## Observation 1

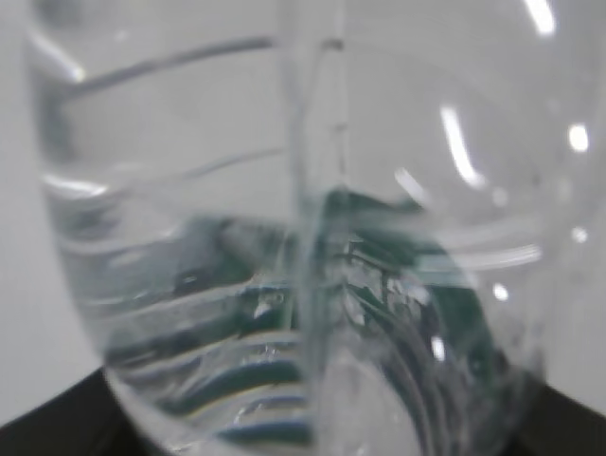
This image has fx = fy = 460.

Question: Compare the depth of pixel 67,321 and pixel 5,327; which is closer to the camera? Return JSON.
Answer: {"answer": "pixel 5,327"}

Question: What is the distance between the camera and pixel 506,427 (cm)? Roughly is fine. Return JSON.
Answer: {"answer_cm": 7}

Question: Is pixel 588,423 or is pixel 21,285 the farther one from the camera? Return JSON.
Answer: {"answer": "pixel 21,285"}

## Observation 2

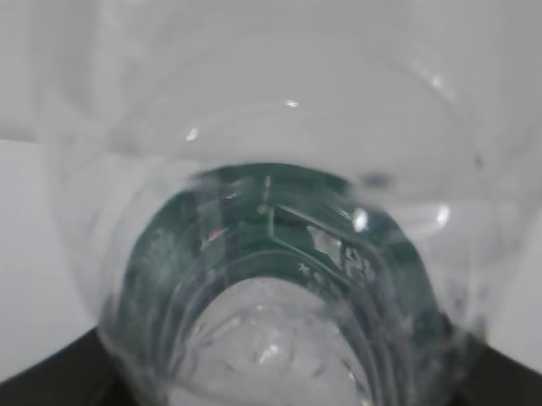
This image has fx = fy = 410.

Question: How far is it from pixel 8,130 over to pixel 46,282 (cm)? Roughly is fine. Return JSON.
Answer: {"answer_cm": 23}

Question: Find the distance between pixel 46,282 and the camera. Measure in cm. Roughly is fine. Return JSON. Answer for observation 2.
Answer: {"answer_cm": 27}

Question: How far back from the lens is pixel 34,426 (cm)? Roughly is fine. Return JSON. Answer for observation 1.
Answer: {"answer_cm": 7}

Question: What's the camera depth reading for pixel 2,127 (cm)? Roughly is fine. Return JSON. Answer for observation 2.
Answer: {"answer_cm": 42}

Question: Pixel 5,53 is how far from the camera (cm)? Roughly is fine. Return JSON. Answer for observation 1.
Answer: {"answer_cm": 31}

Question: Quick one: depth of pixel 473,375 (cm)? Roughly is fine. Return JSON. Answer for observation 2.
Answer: {"answer_cm": 7}

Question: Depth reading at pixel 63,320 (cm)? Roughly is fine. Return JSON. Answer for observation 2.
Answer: {"answer_cm": 25}

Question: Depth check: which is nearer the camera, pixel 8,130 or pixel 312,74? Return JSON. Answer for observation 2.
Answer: {"answer": "pixel 312,74"}

